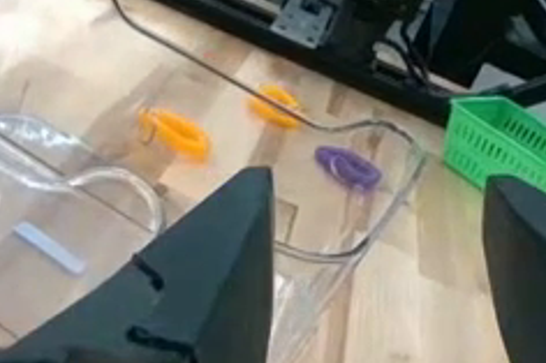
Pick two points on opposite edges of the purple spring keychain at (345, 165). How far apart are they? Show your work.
Actual size ≈ 4.5 cm
Edge pixels: (320, 148), (376, 186)
Apparent size = √((376 - 320)² + (186 - 148)²) = 68 px
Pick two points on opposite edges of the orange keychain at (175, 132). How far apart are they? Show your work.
Actual size ≈ 4.6 cm
Edge pixels: (136, 116), (209, 147)
Apparent size = √((209 - 136)² + (147 - 116)²) = 79 px
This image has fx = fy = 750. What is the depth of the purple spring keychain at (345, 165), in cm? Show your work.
Depth = focal length × actual size / apparent size = 750 × 4.5 / 68 = 49.6 cm
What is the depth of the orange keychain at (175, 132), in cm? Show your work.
Depth = focal length × actual size / apparent size = 750 × 4.6 / 79 = 43.7 cm
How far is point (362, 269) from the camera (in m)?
0.41
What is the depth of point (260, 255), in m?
0.09
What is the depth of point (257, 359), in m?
0.09
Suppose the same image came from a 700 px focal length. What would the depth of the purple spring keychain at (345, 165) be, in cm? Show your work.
Depth = focal length × actual size / apparent size = 700 × 4.5 / 68 = 46.3 cm
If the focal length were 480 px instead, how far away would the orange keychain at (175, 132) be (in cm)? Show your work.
Depth = focal length × actual size / apparent size = 480 × 4.6 / 79 = 27.9 cm
